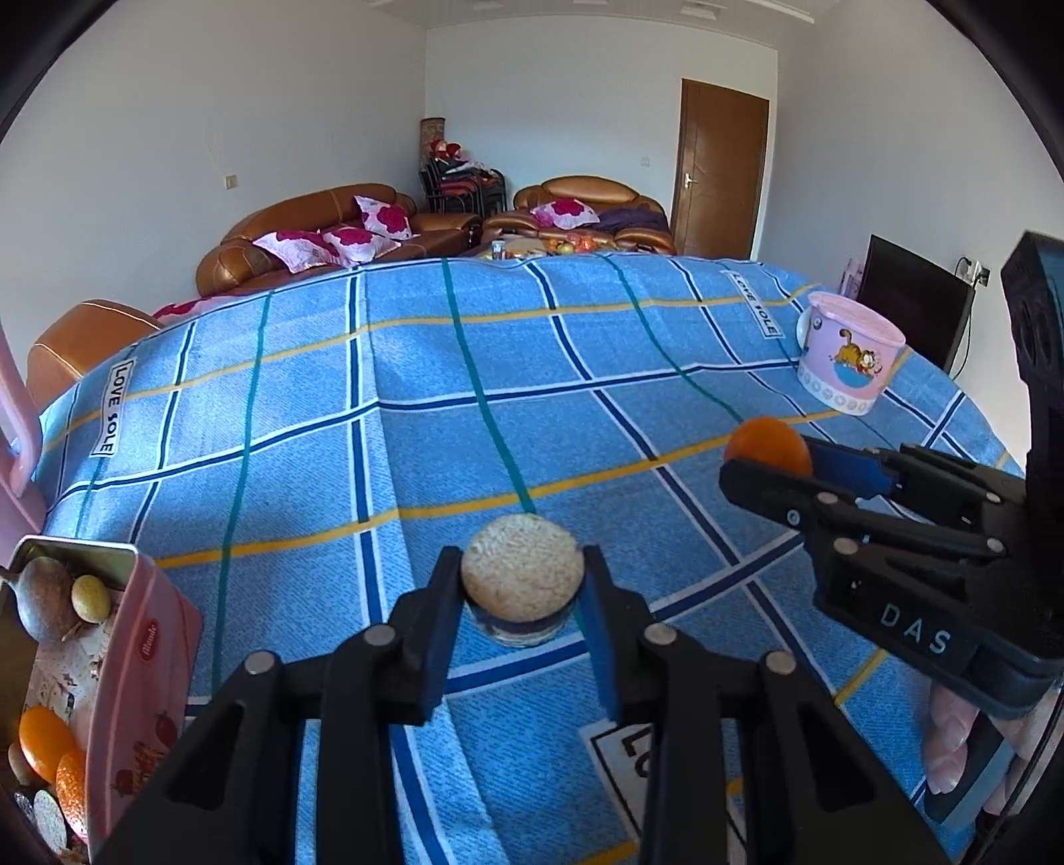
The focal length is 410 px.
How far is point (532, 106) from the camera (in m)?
2.892
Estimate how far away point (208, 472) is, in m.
0.199
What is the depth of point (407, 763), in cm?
10.3
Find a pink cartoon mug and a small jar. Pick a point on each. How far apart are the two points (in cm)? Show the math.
Pink cartoon mug: pixel (848, 343), depth ≈ 24.1 cm
Small jar: pixel (523, 565), depth ≈ 10.7 cm
Gap across the image ≈ 29.1 cm
Depth gap = 24.1 - 10.7 = 13.4 cm
Distance = sqrt(gap across the image^2 + depth gap^2) = sqrt(29.1^2 + 13.4^2) = 32.0 cm
